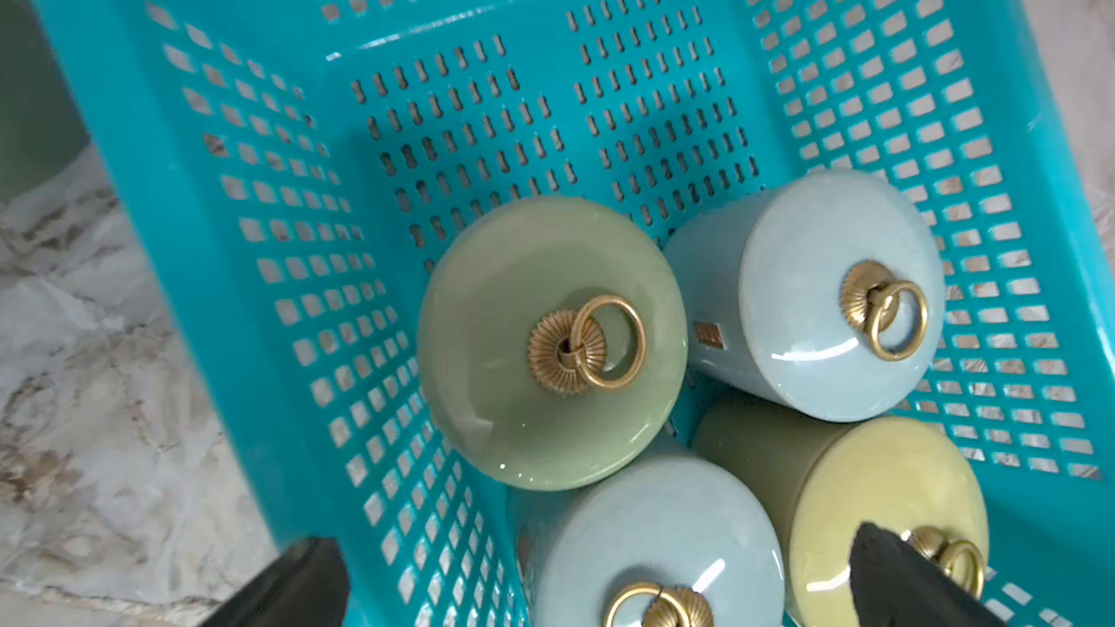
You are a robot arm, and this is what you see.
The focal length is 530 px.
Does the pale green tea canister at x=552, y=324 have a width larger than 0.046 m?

yes

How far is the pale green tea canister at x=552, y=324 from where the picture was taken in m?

0.14 m

